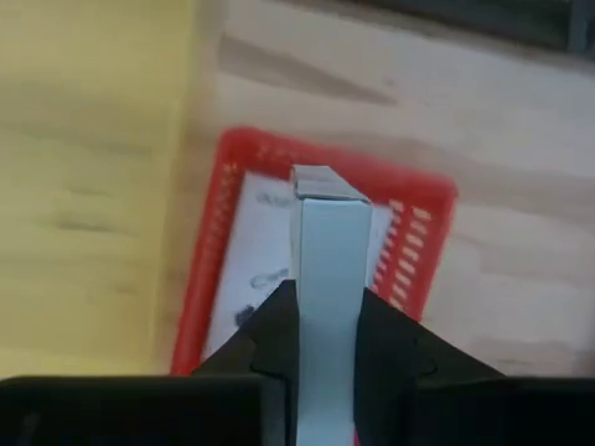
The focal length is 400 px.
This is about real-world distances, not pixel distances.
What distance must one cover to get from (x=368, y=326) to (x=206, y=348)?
6.18 inches

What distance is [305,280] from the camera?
3.23 inches

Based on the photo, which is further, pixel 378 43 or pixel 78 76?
pixel 378 43

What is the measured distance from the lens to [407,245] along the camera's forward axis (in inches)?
8.37

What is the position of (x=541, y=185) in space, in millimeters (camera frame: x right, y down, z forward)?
(153, -24, 259)

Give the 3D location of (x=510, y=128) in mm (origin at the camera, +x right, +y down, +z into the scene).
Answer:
(129, -58, 250)

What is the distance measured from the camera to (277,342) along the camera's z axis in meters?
0.070

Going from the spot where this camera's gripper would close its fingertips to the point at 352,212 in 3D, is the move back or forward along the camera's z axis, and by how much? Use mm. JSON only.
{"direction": "back", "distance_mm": 30}

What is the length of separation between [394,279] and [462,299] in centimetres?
7.8

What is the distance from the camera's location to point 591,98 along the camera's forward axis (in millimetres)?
252

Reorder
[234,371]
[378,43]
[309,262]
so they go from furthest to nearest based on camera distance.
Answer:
[378,43]
[309,262]
[234,371]

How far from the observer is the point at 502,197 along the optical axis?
258 millimetres

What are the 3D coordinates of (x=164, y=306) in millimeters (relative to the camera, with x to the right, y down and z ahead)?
(-80, 50, 240)

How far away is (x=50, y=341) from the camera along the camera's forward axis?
233mm

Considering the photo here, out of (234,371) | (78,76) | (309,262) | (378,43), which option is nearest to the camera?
(234,371)

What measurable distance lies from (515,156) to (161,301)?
0.233m

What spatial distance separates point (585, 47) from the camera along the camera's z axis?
0.224 metres

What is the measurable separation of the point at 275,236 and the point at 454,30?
6.14 inches

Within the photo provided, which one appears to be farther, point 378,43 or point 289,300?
point 378,43

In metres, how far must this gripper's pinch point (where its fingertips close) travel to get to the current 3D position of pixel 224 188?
0.095

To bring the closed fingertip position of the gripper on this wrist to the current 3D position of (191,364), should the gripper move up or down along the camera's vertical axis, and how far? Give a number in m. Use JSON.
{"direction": "down", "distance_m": 0.057}

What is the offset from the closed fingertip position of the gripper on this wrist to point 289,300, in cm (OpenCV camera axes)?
(-0.8, -0.2, -1.9)

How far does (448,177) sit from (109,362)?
23.5 centimetres

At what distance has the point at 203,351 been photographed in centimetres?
21.5

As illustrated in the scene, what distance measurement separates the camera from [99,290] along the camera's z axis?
0.232 metres

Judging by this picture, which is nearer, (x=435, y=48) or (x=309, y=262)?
(x=309, y=262)

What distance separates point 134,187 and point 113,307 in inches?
2.91
